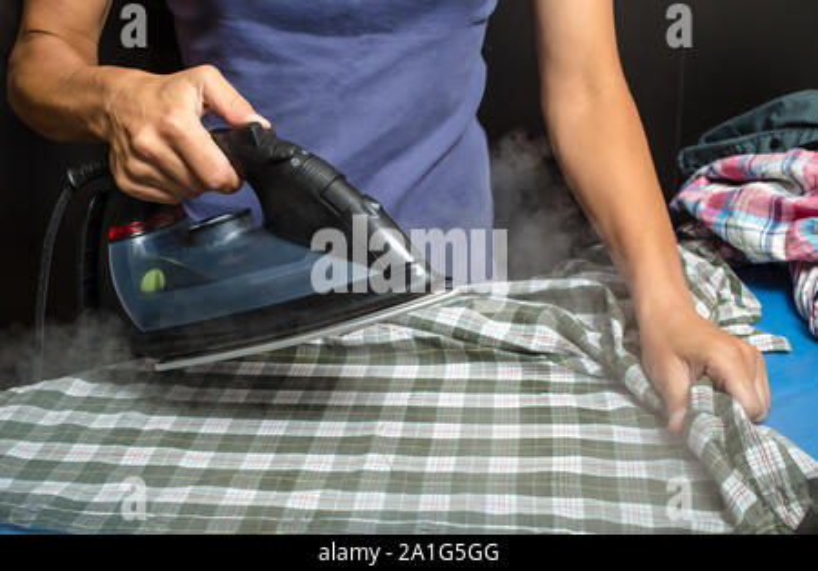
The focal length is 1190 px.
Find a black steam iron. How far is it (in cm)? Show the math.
Pixel: (248, 259)
Opposite edges: (44, 266), (418, 255)
Span in pixels = √((418 − 44)² + (266 − 255)²) = 374 px
Real span ≈ 28.0 cm
Depth = focal length × real span / span in pixels = 1190 × 28.0 / 374 = 89.1 cm
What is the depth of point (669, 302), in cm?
88.2
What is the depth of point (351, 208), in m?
0.811
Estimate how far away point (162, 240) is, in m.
0.902
